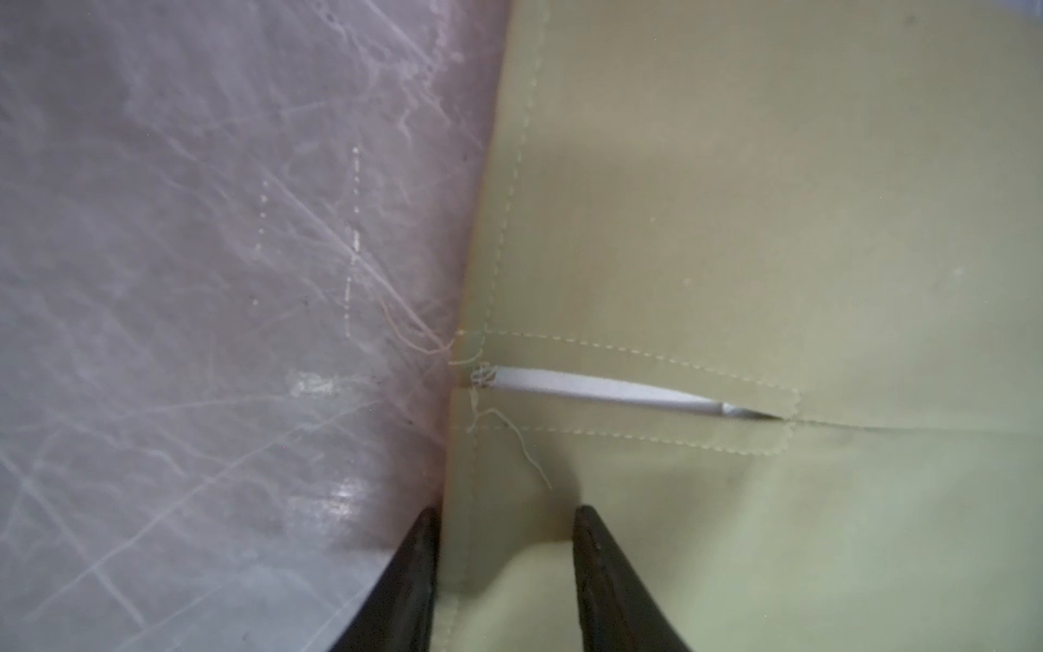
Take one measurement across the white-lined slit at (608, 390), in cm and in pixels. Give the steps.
True size ≈ 7.0 cm
Endpoints: (472, 373), (737, 406)
Size in pixels = √((737 − 472)² + (406 − 373)²) = 267 px
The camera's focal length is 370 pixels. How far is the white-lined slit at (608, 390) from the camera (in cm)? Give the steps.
Distance = focal length × true size ÷ size in pixels = 370 × 7.0 ÷ 267 = 9.7 cm
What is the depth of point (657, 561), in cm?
10.3
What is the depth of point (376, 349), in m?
0.09
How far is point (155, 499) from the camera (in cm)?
8.7
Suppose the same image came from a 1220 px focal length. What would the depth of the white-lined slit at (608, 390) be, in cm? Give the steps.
Distance = focal length × true size ÷ size in pixels = 1220 × 7.0 ÷ 267 = 32.0 cm
